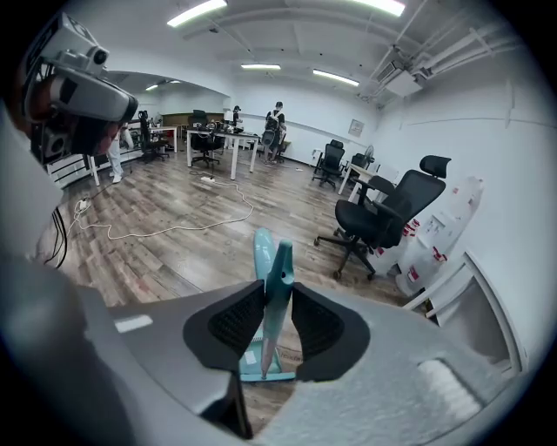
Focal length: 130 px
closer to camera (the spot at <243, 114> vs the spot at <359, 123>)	spot at <359, 123>
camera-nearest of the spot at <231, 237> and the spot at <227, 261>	spot at <227, 261>
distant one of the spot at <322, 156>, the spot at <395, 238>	spot at <322, 156>
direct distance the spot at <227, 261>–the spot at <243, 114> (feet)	19.0
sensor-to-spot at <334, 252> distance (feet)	4.1
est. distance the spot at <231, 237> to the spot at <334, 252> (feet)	3.3
